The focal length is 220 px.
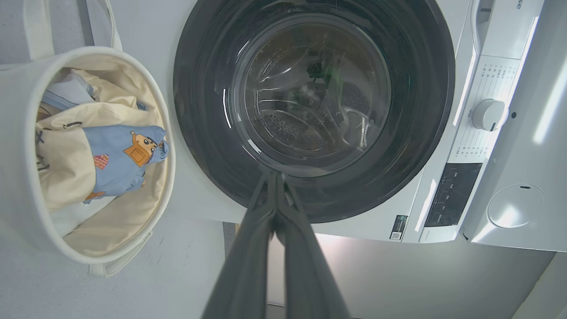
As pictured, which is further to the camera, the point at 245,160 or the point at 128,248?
the point at 245,160

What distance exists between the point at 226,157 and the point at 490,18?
500 millimetres

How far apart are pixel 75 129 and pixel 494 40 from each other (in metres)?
0.599

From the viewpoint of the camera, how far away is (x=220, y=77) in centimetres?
40.9

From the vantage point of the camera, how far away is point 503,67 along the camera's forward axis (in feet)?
1.097

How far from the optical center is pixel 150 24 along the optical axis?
0.394m

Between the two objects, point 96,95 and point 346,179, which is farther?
point 346,179

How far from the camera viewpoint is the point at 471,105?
1.186 ft

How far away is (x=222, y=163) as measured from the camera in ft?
1.499

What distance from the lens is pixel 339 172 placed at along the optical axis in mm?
452

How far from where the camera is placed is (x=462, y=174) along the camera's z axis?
415mm

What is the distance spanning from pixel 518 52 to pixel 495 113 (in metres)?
0.099

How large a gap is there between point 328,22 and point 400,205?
38.3 cm

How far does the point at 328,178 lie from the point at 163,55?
406 millimetres

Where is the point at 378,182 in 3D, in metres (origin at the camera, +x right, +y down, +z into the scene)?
(0.181, 0.044, 0.423)

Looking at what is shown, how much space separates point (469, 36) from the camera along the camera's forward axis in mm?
324

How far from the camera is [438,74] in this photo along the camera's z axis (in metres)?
0.335

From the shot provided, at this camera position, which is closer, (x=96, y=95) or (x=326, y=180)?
(x=96, y=95)

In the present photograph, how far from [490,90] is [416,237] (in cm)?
32.2

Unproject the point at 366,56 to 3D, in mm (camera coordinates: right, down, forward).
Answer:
(148, -182, 386)

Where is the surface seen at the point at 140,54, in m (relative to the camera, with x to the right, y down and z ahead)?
(-0.280, -0.205, 0.417)
